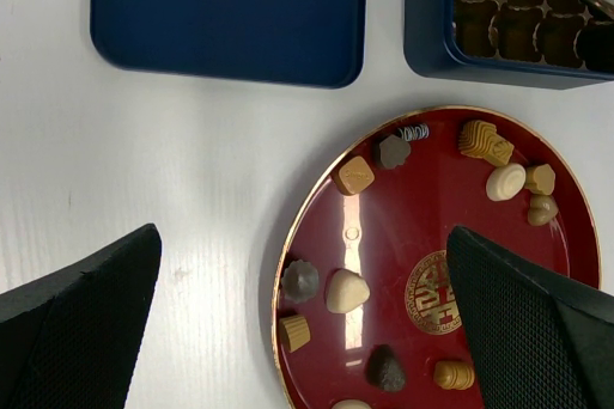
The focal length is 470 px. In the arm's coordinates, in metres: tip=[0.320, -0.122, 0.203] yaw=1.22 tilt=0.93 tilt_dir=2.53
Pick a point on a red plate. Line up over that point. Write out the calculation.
Red plate: at (385, 233)
Going straight down, the gripper lands at: (217, 211)
Gap right in the image ≈ 0.130 m
Gap up in the image ≈ -0.021 m
Image right, in the arm's axes = (cos(yaw), sin(yaw)) = (cos(1.22), sin(1.22)) = (0.344, 0.939)
Image up, in the arm's axes = (-sin(yaw), cos(yaw)) = (-0.939, 0.344)
Move = gap right × image right + gap up × image up = 0.130 × (0.344, 0.939) + (-0.021) × (-0.939, 0.344) = (0.064, 0.115) m
Goal = tip + move = (0.320, -0.122) + (0.064, 0.115) = (0.384, -0.007) m
Length of the move = √(0.064² + 0.115²) = 0.132 m
Lined up already (within 0.02 m)? 0.132 ≥ 0.02, so no
